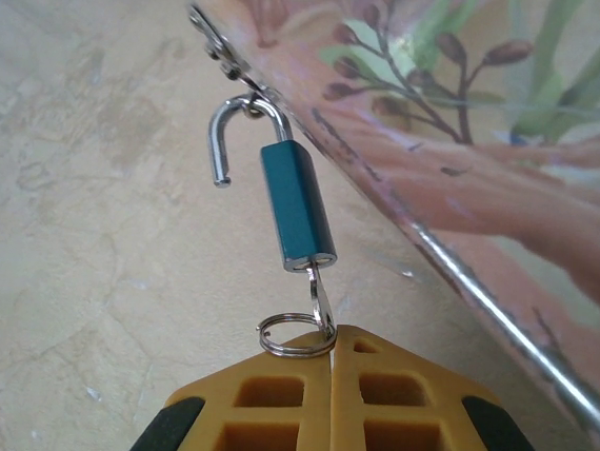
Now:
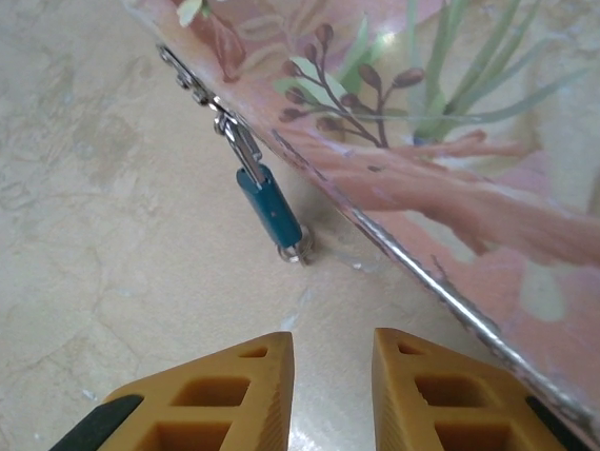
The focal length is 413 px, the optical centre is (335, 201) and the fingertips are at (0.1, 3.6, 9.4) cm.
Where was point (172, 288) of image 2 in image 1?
[191, 283]
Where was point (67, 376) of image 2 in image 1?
[72, 371]
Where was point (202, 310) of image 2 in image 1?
[224, 311]
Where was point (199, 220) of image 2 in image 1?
[226, 212]
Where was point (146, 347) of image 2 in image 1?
[159, 347]
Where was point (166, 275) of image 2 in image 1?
[187, 269]
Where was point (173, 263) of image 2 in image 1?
[194, 257]
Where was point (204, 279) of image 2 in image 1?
[228, 277]
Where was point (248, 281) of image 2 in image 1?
[278, 283]
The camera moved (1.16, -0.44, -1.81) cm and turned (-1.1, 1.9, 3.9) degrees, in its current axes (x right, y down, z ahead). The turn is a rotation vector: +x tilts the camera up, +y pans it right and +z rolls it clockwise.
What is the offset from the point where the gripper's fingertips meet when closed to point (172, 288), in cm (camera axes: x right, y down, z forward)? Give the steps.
Same point in image 1: (191, 283)
Lens distortion: small, but the point shifts too little to triangulate reliably
Depth ≈ 18.5 cm
Right of the camera = (x − centre x) × depth ÷ focal length = (172 − 335) × 18.5 ÷ 413 = -7.3 cm
Down from the camera = (y − centre y) × depth ÷ focal length = (288 − 201) × 18.5 ÷ 413 = 3.9 cm
From the fingertips = (right, down, depth) − fingertips = (-7.3, 3.9, 18.5) − (0.1, 3.6, 9.4) = (-7.4, 0.3, 9.1) cm
Between the fingers? no
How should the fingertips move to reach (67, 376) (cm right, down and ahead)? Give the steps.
Same point in image 1: (72, 371)
Lens distortion: small
With the camera's turn undone = (72, 371) rotated by (1.1, -1.9, -3.9) degrees = (67, 383)
Shift in y = 383 − 376 = 7 px, too small to triangulate
Depth ≈ 19.8 cm
Right of the camera ≈ -13.0 cm
Down from the camera ≈ 8.5 cm
From the fingertips = (right, down, depth) − fingertips = (-13.0, 8.5, 19.8) − (0.1, 3.6, 9.4) = (-13.1, 4.9, 10.4) cm
Between the fingers? no
